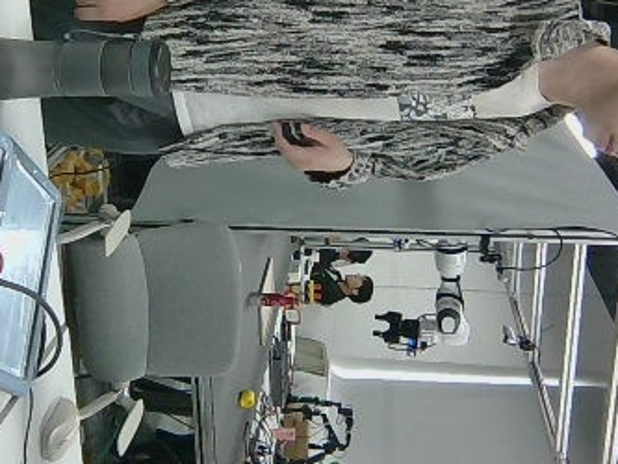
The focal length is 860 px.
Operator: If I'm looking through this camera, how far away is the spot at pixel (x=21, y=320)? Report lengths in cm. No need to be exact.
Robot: 105 cm.
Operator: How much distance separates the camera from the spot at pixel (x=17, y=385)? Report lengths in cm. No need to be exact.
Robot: 106 cm.
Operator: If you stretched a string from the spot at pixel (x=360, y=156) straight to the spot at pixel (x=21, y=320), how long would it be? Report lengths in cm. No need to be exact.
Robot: 62 cm.
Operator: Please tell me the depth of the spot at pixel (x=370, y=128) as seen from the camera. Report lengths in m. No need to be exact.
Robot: 1.40 m.
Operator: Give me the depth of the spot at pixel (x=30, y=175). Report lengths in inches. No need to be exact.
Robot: 41 in.
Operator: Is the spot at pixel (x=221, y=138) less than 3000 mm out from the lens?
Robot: Yes.
